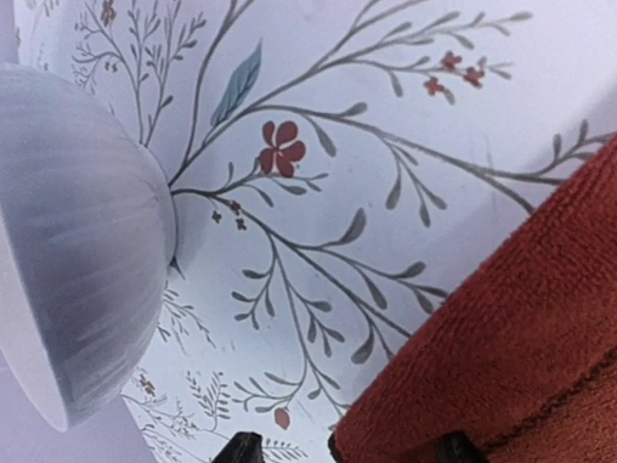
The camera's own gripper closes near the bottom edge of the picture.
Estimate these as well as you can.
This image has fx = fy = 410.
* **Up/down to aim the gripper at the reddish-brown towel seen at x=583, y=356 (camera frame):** Up
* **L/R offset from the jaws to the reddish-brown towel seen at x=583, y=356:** Right 49 mm
